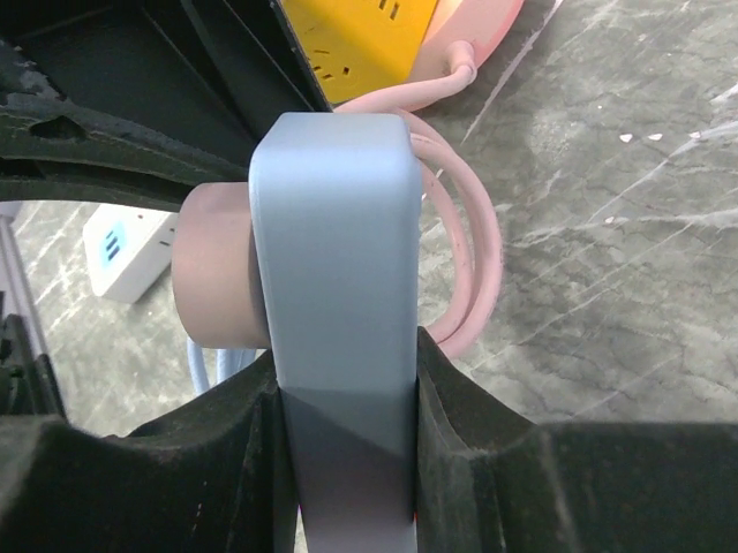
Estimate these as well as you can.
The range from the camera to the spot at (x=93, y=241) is 38.0 centimeters.
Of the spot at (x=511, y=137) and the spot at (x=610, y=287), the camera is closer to the spot at (x=610, y=287).
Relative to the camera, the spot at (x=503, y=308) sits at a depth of 20.9 centimeters.
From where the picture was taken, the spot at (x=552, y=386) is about 18.9 centimeters away.
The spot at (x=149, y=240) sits 34.4 centimeters from the camera.
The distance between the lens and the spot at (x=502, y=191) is 22.5 centimeters.
